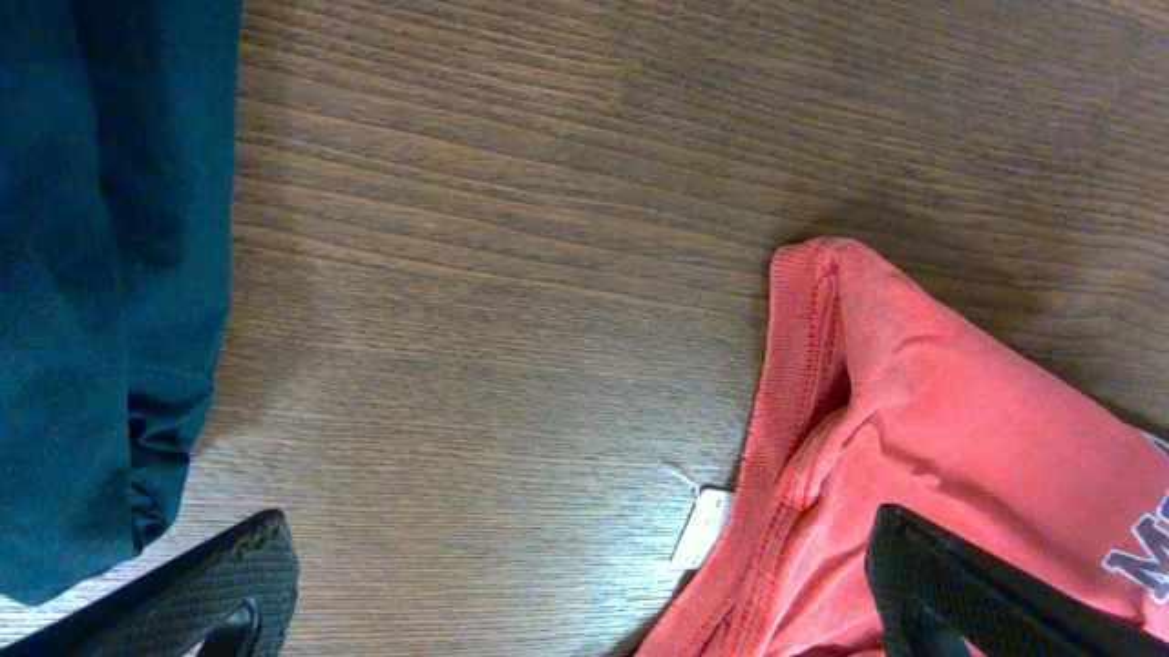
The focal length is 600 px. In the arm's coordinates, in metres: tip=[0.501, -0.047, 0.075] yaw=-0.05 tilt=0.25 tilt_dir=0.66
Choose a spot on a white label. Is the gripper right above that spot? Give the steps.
White label: pixel (713, 504)
Going straight down, the gripper lands at: (531, 365)
Gap right in the image ≈ 0.060 m
Gap up in the image ≈ -0.054 m
Image right, in the arm's axes = (cos(yaw), sin(yaw)) = (cos(-0.05), sin(-0.05)) = (0.999, -0.050)
Image up, in the arm's axes = (-sin(yaw), cos(yaw)) = (0.050, 0.999)
Move = gap right × image right + gap up × image up = 0.060 × (0.999, -0.050) + (-0.054) × (0.050, 0.999) = (0.057, -0.057) m
Goal = tip + move = (0.501, -0.047) + (0.057, -0.057) = (0.558, -0.104) m
Length of the move = √(0.057² + (-0.057)²) = 0.081 m
Lined up (within 0.02 m)? 0.081 ≥ 0.02, so no
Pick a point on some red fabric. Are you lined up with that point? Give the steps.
Red fabric: pixel (910, 418)
Going straight down, the gripper lands at: (531, 365)
Gap right in the image ≈ 0.122 m
Gap up in the image ≈ -0.023 m
Image right, in the arm's axes = (cos(yaw), sin(yaw)) = (cos(-0.05), sin(-0.05)) = (0.999, -0.050)
Image up, in the arm's axes = (-sin(yaw), cos(yaw)) = (0.050, 0.999)
Move = gap right × image right + gap up × image up = 0.122 × (0.999, -0.050) + (-0.023) × (0.050, 0.999) = (0.121, -0.029) m
Goal = tip + move = (0.501, -0.047) + (0.121, -0.029) = (0.622, -0.076) m
Length of the move = √(0.121² + (-0.029)²) = 0.124 m
Lined up (within 0.02 m)? 0.124 ≥ 0.02, so no
